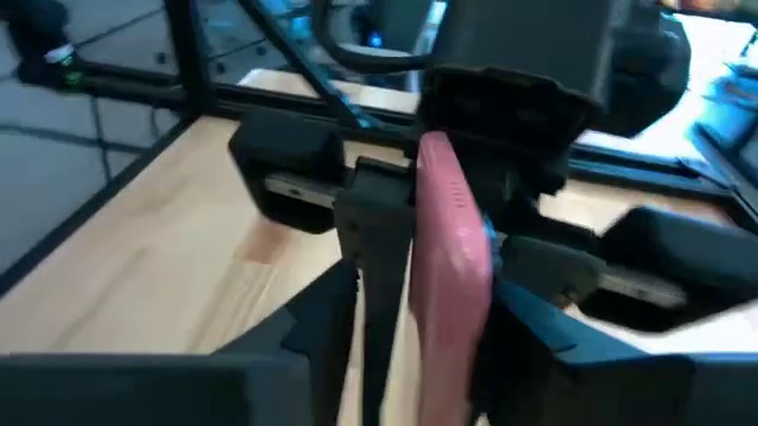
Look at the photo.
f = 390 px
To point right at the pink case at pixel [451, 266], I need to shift 4 mm to the right and 20 mm up.
